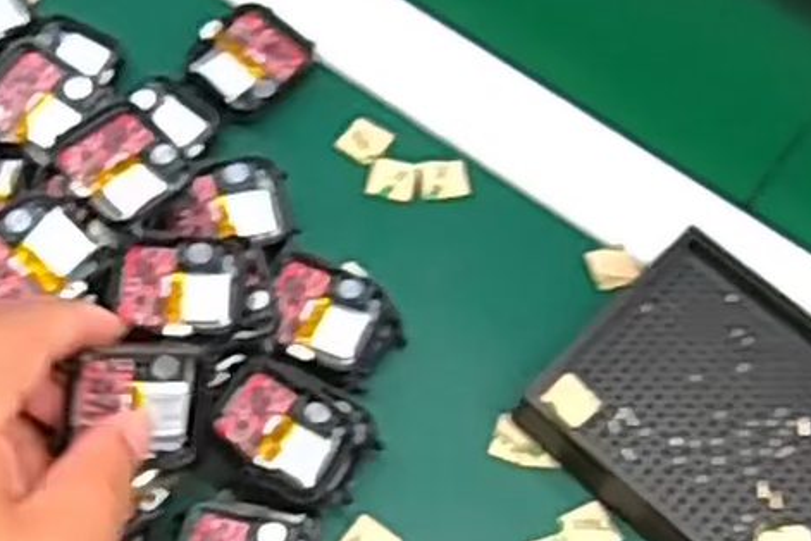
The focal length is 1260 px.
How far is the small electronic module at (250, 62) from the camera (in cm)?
47.3
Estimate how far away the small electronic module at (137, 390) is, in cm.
36.5
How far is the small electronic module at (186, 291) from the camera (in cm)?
40.0
